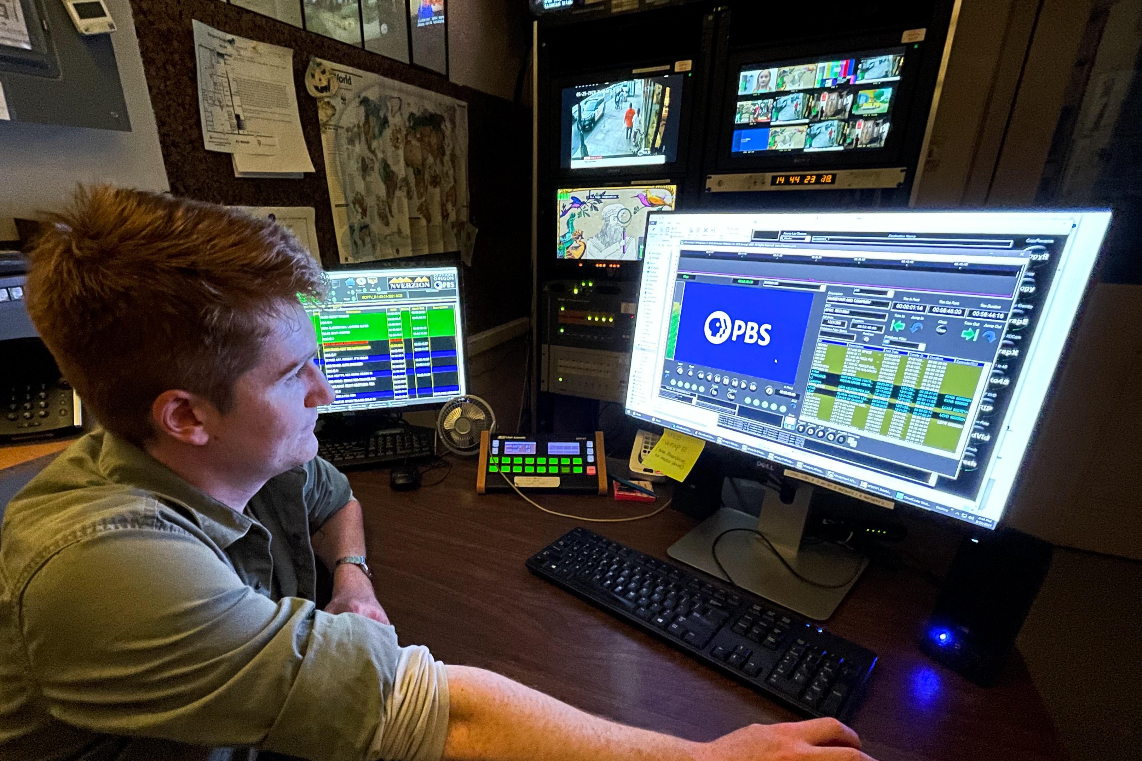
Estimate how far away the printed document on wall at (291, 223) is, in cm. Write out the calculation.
Edge pixels: (232, 207), (320, 263)
Actual size ≈ 28.2 cm
Size in pixels = √((320 - 232)² + (263 - 207)²) = 104 px
Focal length ≈ 580 px
Depth = focal length · actual size / size in pixels = 580 · 28.2 / 104 = 157.3 cm
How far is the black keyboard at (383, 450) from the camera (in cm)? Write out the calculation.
Edge pixels: (318, 453), (435, 440)
Actual size ≈ 27.5 cm
Size in pixels = √((435 - 318)² + (453 - 440)²) = 118 px
Depth = focal length · actual size / size in pixels = 580 · 27.5 / 118 = 135.2 cm
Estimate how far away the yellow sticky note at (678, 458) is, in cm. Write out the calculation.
Edge pixels: (653, 447), (693, 466)
Actual size ≈ 8.0 cm
Size in pixels = √((693 - 653)² + (466 - 447)²) = 44 px
Depth = focal length · actual size / size in pixels = 580 · 8.0 / 44 = 105.5 cm
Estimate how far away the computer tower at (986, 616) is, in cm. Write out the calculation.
Edge pixels: (1017, 531), (953, 670)
Actual size ≈ 18.7 cm
Size in pixels = √((1017 - 953)² + (670 - 531)²) = 153 px
Depth = focal length · actual size / size in pixels = 580 · 18.7 / 153 = 70.9 cm
